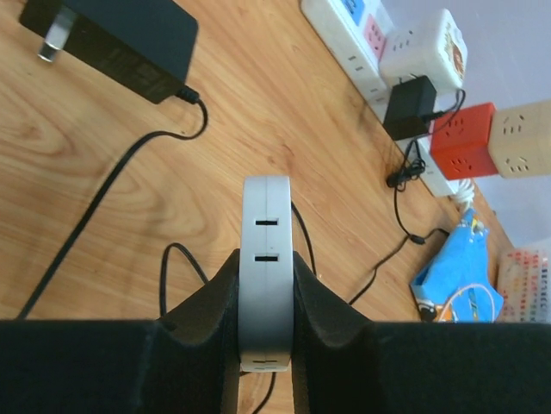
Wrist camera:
Which is at a greater distance from the camera, the spot at column 433, row 220 or the spot at column 285, row 383?
spot at column 433, row 220
From this vantage point, how far off is the spot at column 252, row 202 in cm? Round it. Number only.
13
I'd like the distance from the camera to the spot at column 326, row 361. Answer in cm. Round it. Number only.
6
Compare the spot at column 40, row 284 with the spot at column 263, row 109: which one is closer to the camera?
spot at column 40, row 284
Using depth, how far is the spot at column 179, row 63 from the spot at column 40, row 284 in cm? Round it. Number only.
12
Camera-to-spot at column 179, row 63 range in cm? Round it. Number only.
19
how far between the spot at column 263, row 109 and the spot at column 252, row 202
Answer in cm. Round it. Number only.
17
